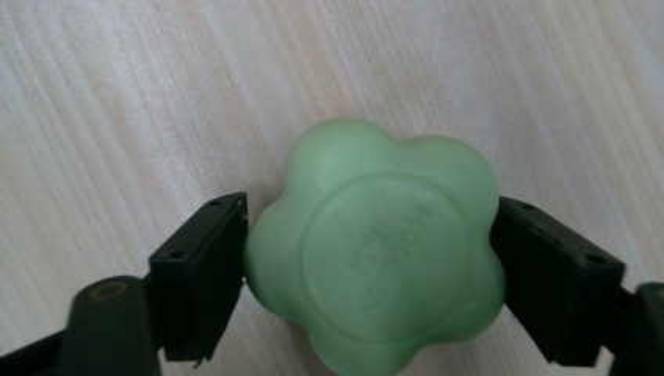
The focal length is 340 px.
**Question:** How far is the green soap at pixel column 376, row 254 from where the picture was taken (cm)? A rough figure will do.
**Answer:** 7 cm

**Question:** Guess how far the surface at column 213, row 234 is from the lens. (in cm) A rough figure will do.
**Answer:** 7 cm

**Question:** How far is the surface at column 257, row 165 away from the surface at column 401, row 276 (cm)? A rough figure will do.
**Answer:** 6 cm

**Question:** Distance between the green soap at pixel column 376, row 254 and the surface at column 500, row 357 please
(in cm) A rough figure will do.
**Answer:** 9 cm

